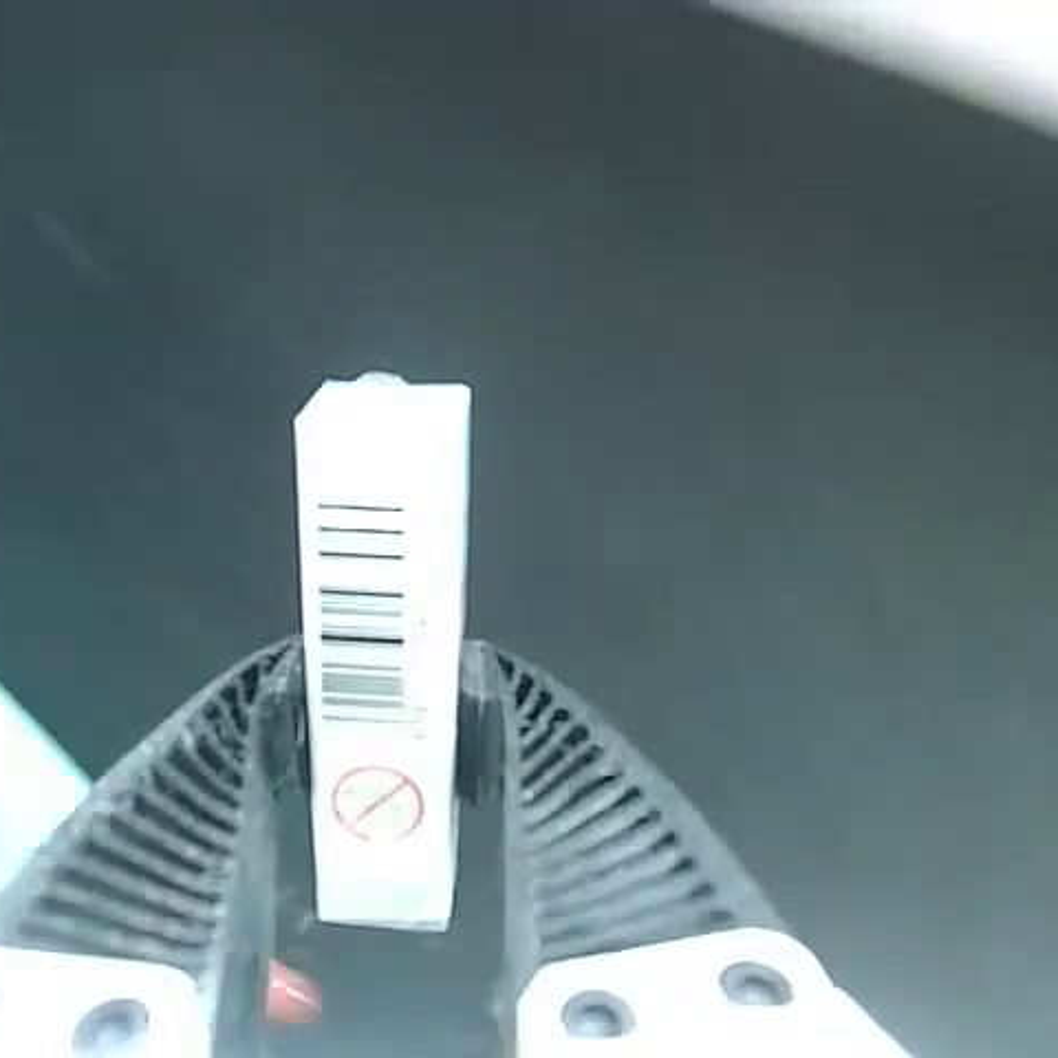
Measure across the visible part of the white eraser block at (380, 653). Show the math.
Actual size ≈ 1.8 cm
Edge pixels: (302, 652), (456, 655)
Apparent size = sqrt((456 - 302)^2 + (655 - 652)^2) = 154 px
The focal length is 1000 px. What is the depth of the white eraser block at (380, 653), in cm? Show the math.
Distance from the camera = focal length * actual size / apparent size = 1000 * 1.8 / 154 = 11.7 cm
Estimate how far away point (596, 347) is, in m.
0.370
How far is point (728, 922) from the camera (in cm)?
8.4
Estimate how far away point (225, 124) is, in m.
0.397
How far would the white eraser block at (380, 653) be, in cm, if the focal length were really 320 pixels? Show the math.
Distance from the camera = focal length * actual size / apparent size = 320 * 1.8 / 154 = 3.7 cm
